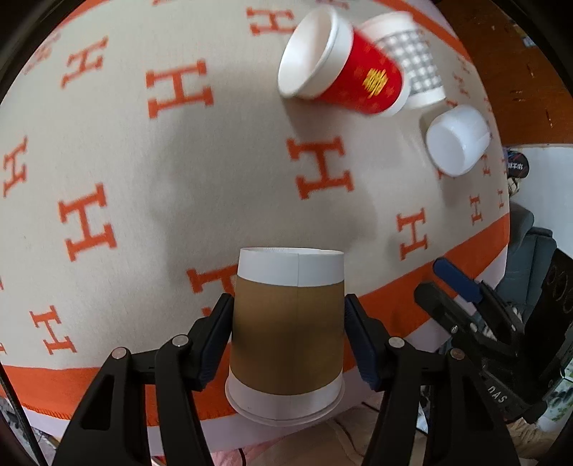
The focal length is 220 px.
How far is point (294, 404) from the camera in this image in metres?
0.08

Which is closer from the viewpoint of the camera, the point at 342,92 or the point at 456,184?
the point at 342,92

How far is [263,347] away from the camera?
81 millimetres

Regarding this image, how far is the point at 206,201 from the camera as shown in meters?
0.13

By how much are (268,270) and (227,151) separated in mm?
85

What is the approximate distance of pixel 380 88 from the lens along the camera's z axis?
10.4 cm

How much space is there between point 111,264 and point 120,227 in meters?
0.03

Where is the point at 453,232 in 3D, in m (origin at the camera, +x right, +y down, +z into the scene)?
(0.207, -0.013, 0.214)

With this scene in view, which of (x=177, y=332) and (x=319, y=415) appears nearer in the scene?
(x=319, y=415)

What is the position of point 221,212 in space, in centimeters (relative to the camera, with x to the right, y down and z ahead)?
(-4.0, -1.9, 13.1)

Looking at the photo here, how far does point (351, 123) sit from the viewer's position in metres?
0.15

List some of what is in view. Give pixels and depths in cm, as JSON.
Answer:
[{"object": "H-patterned tabletop", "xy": [143, 179], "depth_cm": 11.2}]

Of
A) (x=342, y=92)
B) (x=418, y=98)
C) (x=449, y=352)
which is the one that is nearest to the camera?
(x=449, y=352)

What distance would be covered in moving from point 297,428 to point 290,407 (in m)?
0.17

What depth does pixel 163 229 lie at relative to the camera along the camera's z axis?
12.1 cm

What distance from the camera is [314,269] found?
0.09 m

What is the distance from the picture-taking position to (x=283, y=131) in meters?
0.14

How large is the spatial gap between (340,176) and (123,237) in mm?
156
